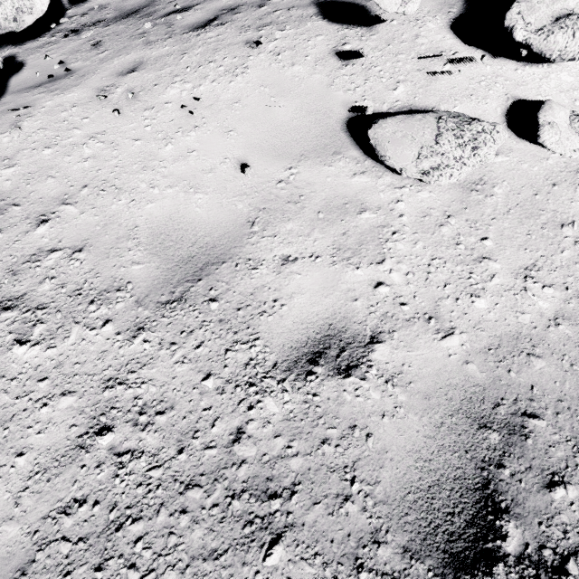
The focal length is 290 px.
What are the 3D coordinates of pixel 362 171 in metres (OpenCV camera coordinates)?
(0.67, -1.08, 2.65)

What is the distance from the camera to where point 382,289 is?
2064 millimetres

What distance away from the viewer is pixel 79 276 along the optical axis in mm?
2182

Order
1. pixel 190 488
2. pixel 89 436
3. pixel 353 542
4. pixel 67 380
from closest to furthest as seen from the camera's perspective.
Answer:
pixel 353 542 → pixel 190 488 → pixel 89 436 → pixel 67 380

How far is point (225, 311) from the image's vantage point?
2.01 metres

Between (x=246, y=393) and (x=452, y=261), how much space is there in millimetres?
1754

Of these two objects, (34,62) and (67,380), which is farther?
(34,62)

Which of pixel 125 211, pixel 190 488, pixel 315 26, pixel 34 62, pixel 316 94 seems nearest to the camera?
pixel 190 488

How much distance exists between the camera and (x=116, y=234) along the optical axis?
2369 mm

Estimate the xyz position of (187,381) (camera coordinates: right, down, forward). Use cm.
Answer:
(-63, 57, 179)

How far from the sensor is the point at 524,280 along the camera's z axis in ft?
6.79

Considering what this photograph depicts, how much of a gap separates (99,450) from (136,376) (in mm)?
418

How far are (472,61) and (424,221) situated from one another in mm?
2068

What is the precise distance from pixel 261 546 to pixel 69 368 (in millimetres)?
1537

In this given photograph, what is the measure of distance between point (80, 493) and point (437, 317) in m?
2.31

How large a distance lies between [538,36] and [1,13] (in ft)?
21.9

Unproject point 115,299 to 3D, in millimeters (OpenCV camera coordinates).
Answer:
(-1250, 75, 2078)

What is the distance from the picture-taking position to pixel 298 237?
7.57 feet

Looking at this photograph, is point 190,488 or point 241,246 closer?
point 190,488

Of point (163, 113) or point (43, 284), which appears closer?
point (43, 284)

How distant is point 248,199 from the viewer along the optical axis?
252 cm

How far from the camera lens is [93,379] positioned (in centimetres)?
181

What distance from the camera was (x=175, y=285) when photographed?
2123mm
